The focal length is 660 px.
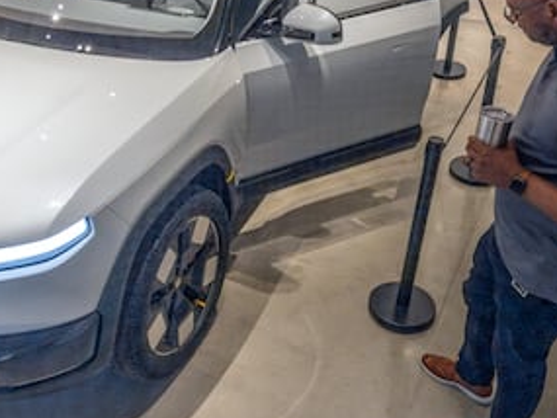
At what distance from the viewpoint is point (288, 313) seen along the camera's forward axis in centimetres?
269

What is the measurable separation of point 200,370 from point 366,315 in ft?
2.29

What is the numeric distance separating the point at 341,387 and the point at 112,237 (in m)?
1.05

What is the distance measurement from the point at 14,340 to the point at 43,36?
1.10 m

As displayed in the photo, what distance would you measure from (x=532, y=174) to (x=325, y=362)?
1.22 m

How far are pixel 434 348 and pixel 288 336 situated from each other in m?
0.56

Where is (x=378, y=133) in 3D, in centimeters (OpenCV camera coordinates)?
(44, -33, 287)

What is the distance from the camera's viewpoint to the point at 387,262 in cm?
297

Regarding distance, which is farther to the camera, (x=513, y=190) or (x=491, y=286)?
(x=491, y=286)

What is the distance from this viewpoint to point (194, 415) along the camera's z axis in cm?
229

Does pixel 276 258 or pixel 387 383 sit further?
pixel 276 258

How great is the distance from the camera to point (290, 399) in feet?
7.69

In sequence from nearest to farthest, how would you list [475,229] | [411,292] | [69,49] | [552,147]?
[552,147]
[69,49]
[411,292]
[475,229]

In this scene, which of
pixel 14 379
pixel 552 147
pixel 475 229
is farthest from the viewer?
pixel 475 229

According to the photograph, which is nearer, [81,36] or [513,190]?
[513,190]

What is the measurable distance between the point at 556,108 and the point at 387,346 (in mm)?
1338

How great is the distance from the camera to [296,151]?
2.66m

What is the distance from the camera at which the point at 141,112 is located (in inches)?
74.6

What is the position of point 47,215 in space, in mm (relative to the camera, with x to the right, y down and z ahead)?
(-568, 15, 1612)

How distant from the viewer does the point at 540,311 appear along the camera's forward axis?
1.76 meters

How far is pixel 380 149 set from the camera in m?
2.90

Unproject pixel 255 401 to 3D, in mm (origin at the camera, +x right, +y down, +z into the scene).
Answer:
(-83, 655, 2334)

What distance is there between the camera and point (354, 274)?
2.89 m
